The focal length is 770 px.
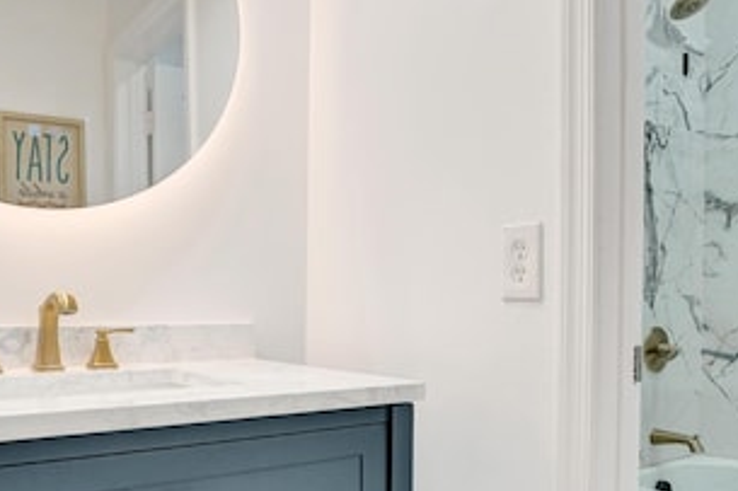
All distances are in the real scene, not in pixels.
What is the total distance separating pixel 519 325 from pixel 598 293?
0.17 metres

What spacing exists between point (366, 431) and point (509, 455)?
0.29m

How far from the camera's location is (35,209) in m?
1.45

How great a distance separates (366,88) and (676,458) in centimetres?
173

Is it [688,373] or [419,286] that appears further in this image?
[688,373]

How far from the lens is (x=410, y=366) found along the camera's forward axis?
1537 mm

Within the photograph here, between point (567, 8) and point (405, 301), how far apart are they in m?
0.62

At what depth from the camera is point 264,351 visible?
5.71 feet

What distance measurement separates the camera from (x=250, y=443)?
1055 mm

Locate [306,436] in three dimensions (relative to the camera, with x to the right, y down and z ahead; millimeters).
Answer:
(-94, 283, 1114)

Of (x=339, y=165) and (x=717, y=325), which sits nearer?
(x=339, y=165)

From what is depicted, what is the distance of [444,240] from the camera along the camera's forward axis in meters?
1.47

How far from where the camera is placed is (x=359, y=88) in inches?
66.9

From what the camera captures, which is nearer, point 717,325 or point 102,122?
point 102,122

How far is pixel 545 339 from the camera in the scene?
1261mm

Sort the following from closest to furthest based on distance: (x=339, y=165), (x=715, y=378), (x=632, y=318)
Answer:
(x=632, y=318), (x=339, y=165), (x=715, y=378)

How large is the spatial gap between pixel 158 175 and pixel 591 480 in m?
1.02

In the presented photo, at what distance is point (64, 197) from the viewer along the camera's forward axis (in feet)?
4.89

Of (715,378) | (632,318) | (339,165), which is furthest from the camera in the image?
(715,378)

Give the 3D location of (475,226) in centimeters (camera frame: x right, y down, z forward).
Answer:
(19, -3, 141)

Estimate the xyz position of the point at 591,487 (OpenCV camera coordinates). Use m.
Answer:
(0.34, 0.37, 1.19)

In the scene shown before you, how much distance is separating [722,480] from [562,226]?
1724 mm

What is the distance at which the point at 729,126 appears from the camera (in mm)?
2674
